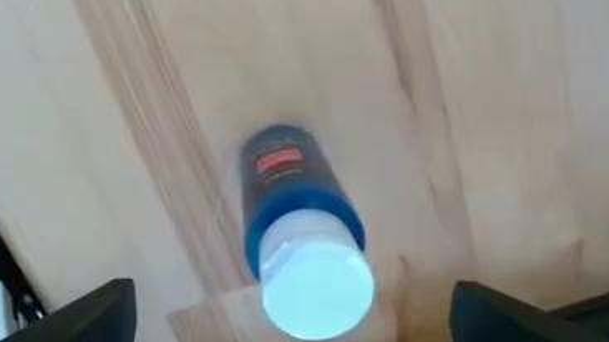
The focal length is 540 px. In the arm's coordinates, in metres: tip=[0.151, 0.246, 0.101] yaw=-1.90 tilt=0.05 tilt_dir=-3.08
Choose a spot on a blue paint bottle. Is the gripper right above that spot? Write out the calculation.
Blue paint bottle: at (306, 238)
Going straight down, the gripper lands at: (295, 267)
Error right in the image ≈ 0.002 m
Error up in the image ≈ 0.005 m
Image right, in the arm's axes = (cos(yaw), sin(yaw)) = (cos(-1.90), sin(-1.90)) = (-0.323, -0.946)
Image up, in the arm's axes = (-sin(yaw), cos(yaw)) = (0.946, -0.323)
Move = error right * image right + error up * image up = 0.002 * (-0.323, -0.946) + 0.005 * (0.946, -0.323) = (0.004, -0.004) m
Goal = tip + move = (0.151, 0.246) + (0.004, -0.004) = (0.155, 0.242) m
Distance to move = sqrt(0.004^2 + (-0.004)^2) = 0.006 m
Lined up (within 0.02 m)? 0.006 < 0.02, so yes
